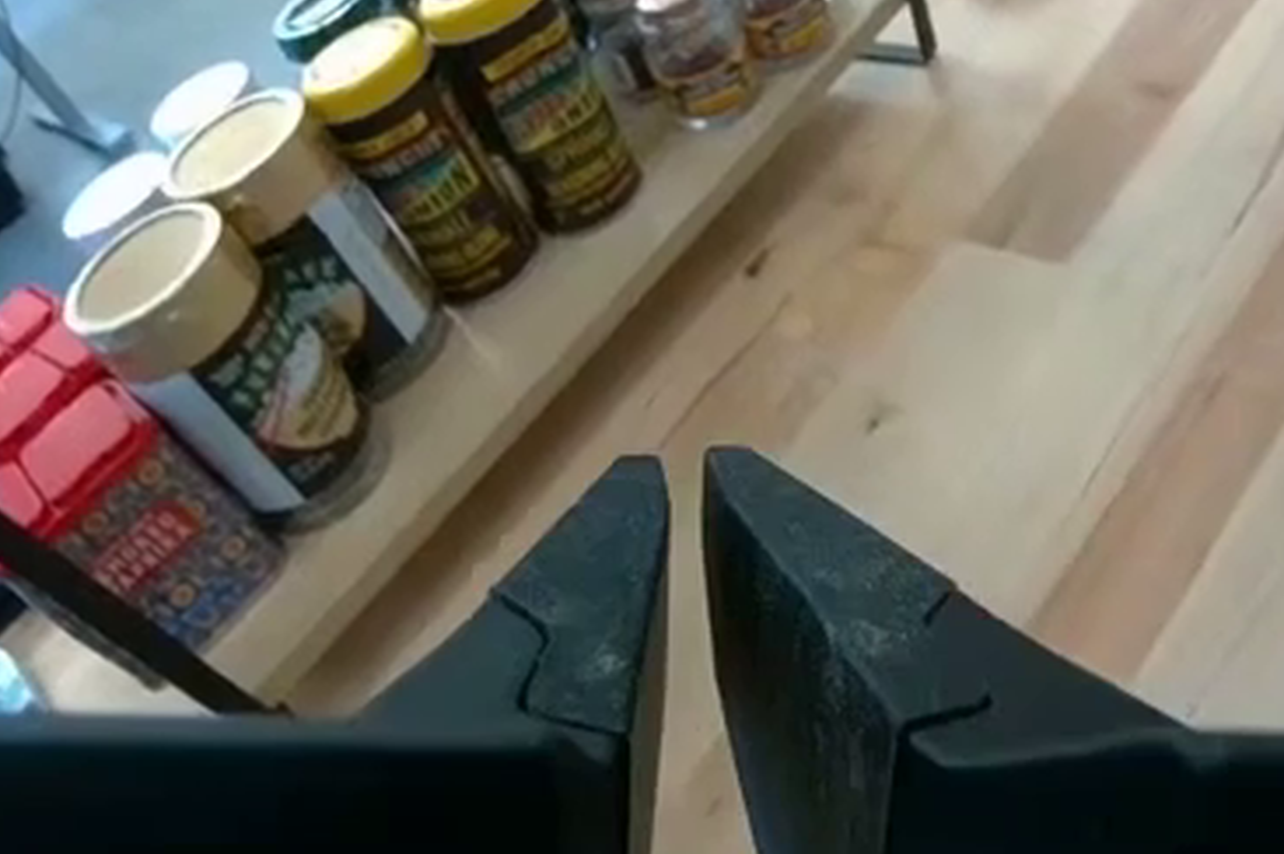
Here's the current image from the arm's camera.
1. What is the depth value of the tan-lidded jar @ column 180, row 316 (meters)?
0.346 meters
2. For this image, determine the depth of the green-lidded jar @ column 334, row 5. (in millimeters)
459 millimeters
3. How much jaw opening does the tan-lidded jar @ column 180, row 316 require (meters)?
0.050 meters
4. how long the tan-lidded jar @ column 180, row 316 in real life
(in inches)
4.8 inches
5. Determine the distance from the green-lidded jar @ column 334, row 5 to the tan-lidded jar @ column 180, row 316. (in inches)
6.7 inches
